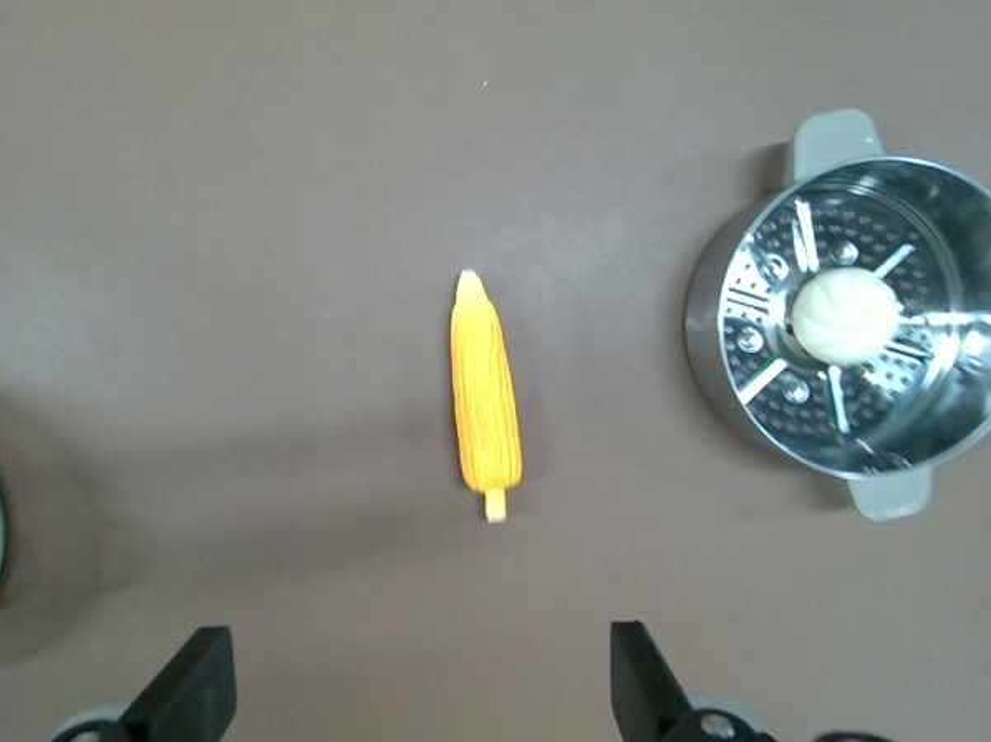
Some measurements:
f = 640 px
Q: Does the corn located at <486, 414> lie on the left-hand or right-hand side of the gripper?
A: right
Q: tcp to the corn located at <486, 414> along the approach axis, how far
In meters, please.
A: 0.357 m
